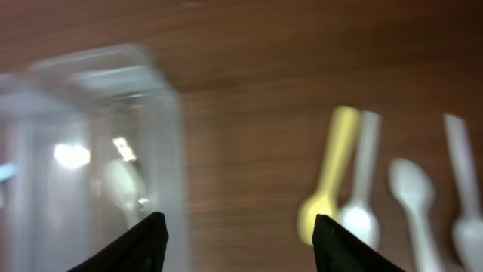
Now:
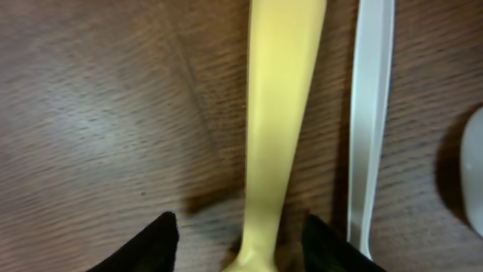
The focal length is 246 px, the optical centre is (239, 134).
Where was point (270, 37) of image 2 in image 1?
[340, 124]
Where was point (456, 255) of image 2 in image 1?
[395, 212]
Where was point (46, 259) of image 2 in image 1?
[229, 188]
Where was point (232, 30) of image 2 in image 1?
[327, 121]
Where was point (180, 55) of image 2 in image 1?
[309, 124]
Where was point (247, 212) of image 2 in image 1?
[322, 178]
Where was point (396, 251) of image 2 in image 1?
[374, 207]
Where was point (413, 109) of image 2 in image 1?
[380, 155]
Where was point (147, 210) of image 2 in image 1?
[282, 174]
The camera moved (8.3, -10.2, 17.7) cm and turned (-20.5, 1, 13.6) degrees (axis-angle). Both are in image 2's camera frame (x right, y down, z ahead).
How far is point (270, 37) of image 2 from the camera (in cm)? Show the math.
In image 1: (340, 124)
Lens distortion: small
With the camera's turn undone = (340, 124) rotated by (20.5, -1, -13.6) degrees = (328, 5)
Disparity in x = 328 - 270 = 58 px
Pixels from centre = 328 - 239 = 89 px
Depth = (focal length × move right - pixels from centre × move ahead) / disparity = (246 × 8.3 - 89 × 17.7) / 58 = (2041.8 - 1575.3) / 58 = 466.5 / 58 = 8.0 cm
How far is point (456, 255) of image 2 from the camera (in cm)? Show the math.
In image 1: (395, 212)
Lens distortion: small
With the camera's turn undone = (395, 212) rotated by (20.5, -1, -13.6) degrees = (389, 85)
Disparity in y = 85 - 255 = -170 px
Pixels from centre = 85 - 134 = -49 px
Depth = (focal length × move down - pixels from centre × move ahead) / disparity = (246 × (-10.2) - (-49) × 17.7) / (-170) = (-2509.2 - (-867.3)) / (-170) = -1641.9 / (-170) = 9.7 cm
